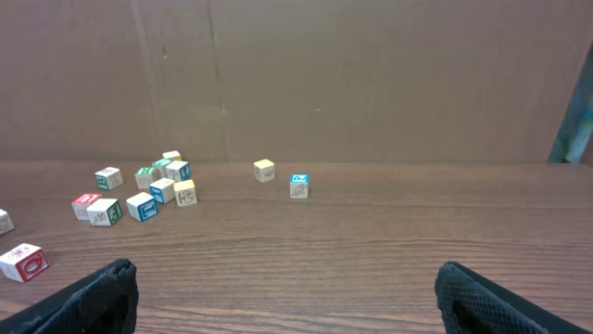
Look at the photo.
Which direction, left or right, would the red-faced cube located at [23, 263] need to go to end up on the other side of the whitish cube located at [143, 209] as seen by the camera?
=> Right
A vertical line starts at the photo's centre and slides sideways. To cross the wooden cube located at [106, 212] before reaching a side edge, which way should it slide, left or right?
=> Left
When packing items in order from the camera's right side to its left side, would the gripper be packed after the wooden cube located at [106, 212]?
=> No
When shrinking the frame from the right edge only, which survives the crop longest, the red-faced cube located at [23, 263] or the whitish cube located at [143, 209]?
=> The red-faced cube
